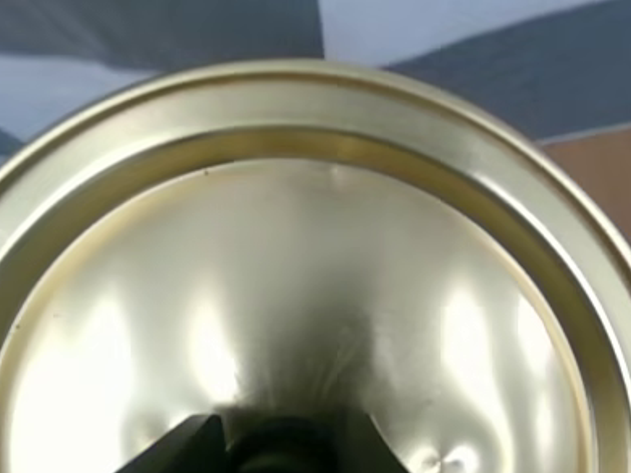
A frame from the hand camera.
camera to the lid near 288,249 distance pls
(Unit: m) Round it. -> 0.15 m.
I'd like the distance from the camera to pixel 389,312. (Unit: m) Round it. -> 0.15 m.
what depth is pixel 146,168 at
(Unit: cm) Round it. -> 15 cm.
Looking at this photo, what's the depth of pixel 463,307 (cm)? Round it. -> 15 cm.
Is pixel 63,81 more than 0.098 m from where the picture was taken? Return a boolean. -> True
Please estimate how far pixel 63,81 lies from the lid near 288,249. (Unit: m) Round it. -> 0.12 m.
